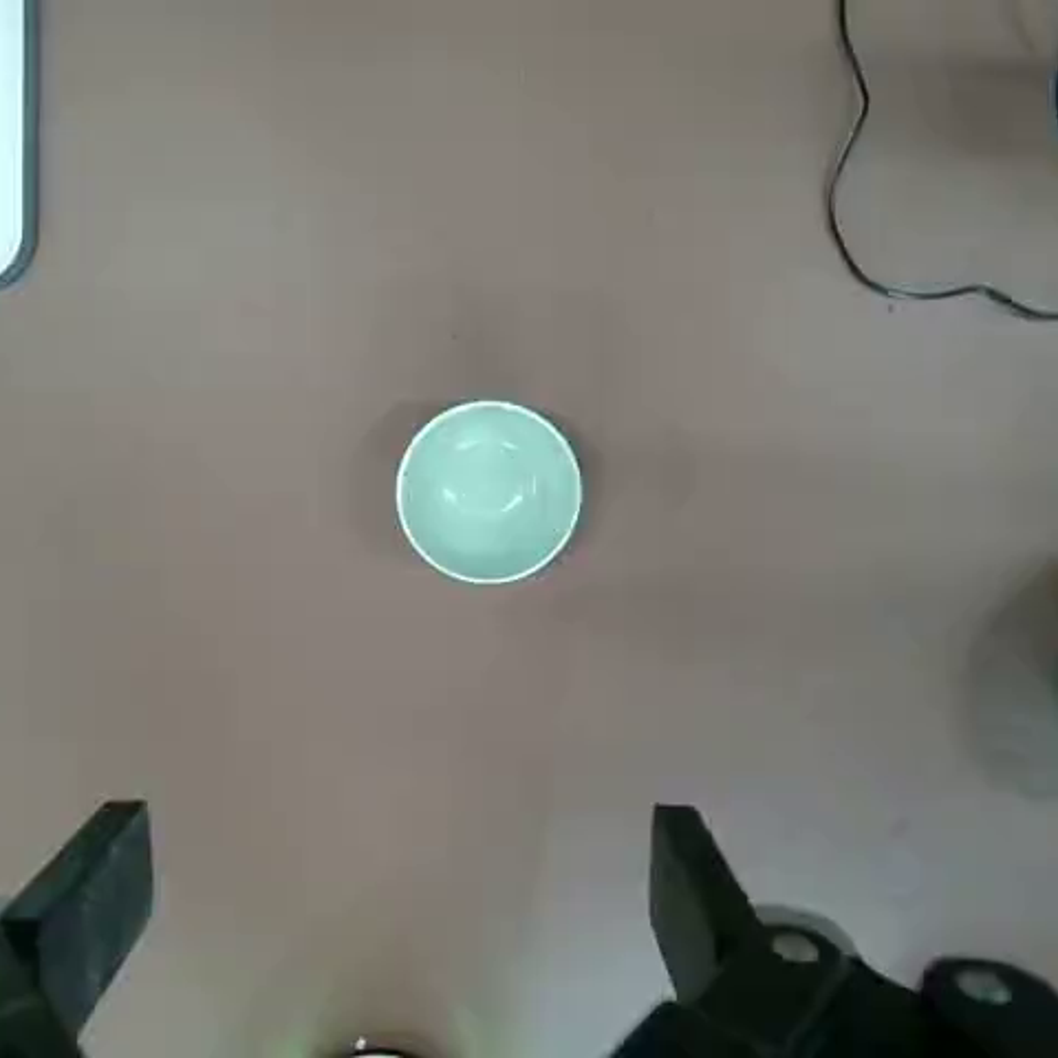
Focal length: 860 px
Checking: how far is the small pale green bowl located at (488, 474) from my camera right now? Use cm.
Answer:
Around 59.5cm.
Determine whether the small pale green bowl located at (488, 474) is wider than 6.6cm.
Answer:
Yep.
